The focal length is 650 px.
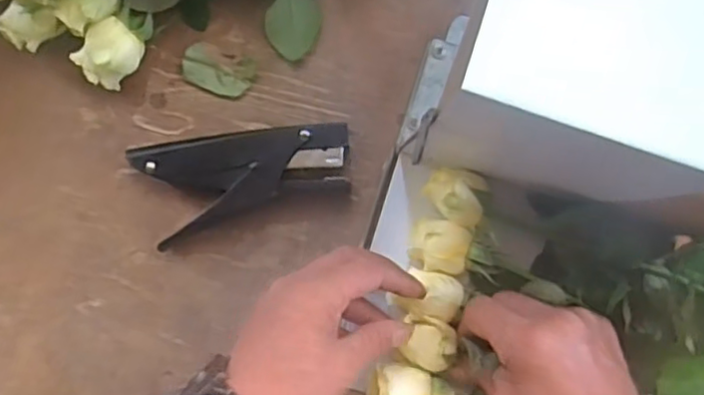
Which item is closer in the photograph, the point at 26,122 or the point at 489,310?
the point at 489,310

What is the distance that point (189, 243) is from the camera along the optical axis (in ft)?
1.597

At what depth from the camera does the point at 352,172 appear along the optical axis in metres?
0.486

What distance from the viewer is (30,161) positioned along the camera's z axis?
48.0cm

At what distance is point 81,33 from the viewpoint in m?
0.458

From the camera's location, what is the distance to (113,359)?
483mm

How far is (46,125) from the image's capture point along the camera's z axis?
480 millimetres

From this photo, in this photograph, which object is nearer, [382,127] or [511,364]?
[511,364]

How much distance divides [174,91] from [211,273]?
0.137m

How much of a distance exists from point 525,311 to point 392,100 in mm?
187

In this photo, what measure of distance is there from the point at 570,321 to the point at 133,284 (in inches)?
12.16

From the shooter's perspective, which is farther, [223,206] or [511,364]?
[223,206]

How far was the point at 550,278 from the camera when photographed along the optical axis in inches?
17.79

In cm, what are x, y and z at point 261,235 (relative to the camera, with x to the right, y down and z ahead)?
(-6.6, 2.9, 48.9)

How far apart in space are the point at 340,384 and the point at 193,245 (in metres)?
0.170

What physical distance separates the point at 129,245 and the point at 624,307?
13.77 inches

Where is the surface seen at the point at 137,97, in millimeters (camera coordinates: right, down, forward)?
(-156, -73, 487)

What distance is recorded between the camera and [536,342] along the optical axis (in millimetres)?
362

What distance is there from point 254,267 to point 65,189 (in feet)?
0.484

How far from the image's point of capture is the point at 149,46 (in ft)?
1.579

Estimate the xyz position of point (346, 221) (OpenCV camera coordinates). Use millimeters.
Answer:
(-4, 18, 486)
